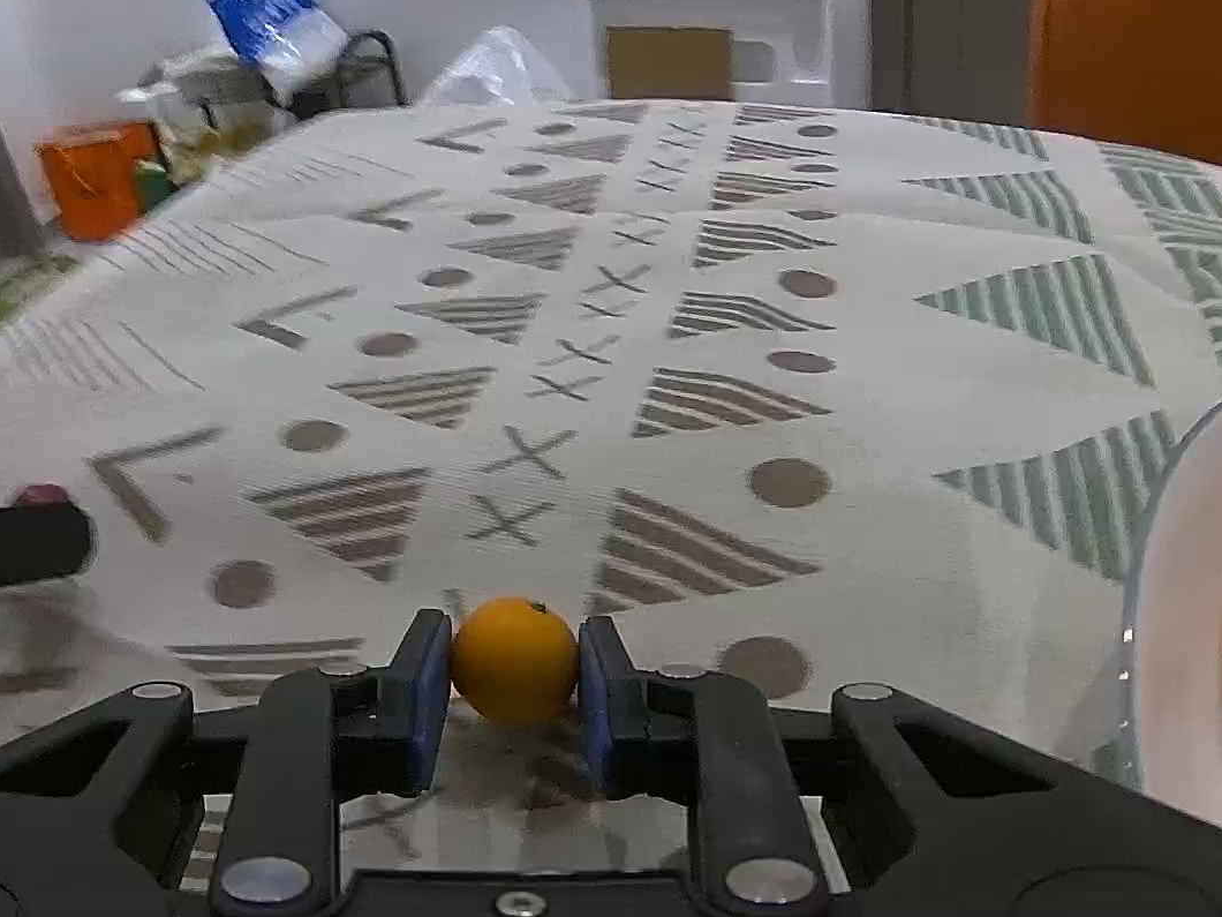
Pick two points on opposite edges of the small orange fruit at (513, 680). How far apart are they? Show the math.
Actual size ≈ 2.1 cm
Opposite edges: (511, 729), (517, 597)
Size in pixels = √((517 − 511)² + (729 − 597)²) = 132 px
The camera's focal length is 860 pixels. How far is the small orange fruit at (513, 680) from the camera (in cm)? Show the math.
Depth = focal length × actual size / size in pixels = 860 × 2.1 / 132 = 13.7 cm
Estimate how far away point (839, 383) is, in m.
0.216
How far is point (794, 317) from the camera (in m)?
0.245
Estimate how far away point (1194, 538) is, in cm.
12.4
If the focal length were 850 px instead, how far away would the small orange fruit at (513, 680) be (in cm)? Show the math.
Depth = focal length × actual size / size in pixels = 850 × 2.1 / 132 = 13.5 cm
